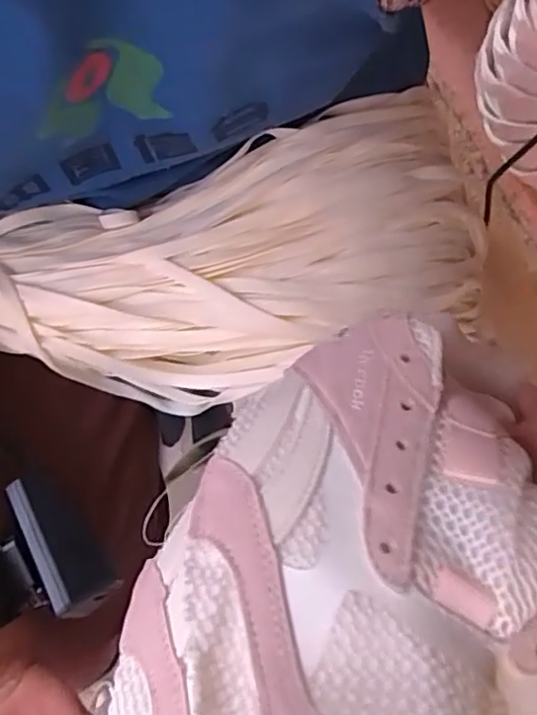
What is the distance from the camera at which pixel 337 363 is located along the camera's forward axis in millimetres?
220

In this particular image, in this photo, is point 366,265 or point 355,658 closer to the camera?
point 355,658

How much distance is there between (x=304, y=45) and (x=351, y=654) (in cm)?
22.2

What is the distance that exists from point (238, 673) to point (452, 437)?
0.306 ft

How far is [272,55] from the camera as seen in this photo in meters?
0.246

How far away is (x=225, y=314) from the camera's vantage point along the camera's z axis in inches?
12.92

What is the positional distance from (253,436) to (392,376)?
51 millimetres

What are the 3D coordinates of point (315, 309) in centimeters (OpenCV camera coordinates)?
(2.4, -2.7, 32.3)

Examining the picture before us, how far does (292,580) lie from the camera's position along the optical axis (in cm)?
17.9

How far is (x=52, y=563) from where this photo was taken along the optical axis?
0.992 feet

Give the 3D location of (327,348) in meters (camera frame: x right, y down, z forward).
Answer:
(0.021, -0.005, 0.227)

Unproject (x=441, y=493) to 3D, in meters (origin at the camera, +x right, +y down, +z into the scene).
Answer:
(0.051, 0.039, 0.195)

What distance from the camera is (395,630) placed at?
0.170 metres

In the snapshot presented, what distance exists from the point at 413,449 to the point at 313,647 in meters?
0.064

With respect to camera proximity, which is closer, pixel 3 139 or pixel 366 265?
pixel 3 139

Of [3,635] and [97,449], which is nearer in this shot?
[3,635]

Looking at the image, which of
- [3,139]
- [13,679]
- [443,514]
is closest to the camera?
[443,514]

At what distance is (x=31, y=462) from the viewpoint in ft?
1.084

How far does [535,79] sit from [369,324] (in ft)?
1.802

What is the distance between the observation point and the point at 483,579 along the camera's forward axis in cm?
18.3

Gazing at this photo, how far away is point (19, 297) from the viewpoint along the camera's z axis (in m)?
0.330

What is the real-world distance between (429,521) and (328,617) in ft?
0.136

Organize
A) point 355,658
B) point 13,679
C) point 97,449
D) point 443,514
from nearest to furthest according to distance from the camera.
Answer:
point 355,658
point 443,514
point 13,679
point 97,449
